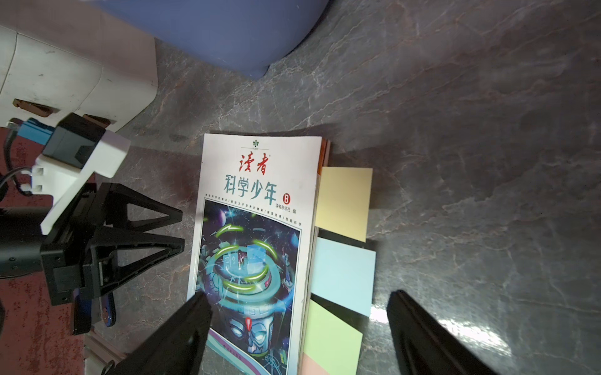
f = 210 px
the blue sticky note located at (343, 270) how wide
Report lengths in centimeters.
roughly 5.7cm
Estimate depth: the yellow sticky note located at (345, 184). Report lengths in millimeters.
Around 195mm.
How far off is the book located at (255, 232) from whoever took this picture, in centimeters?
Estimated at 25.1cm.
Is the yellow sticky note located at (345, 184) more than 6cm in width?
no
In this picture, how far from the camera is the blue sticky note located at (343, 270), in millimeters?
About 196mm.
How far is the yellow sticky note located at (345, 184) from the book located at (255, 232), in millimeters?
Somewhere around 122mm.
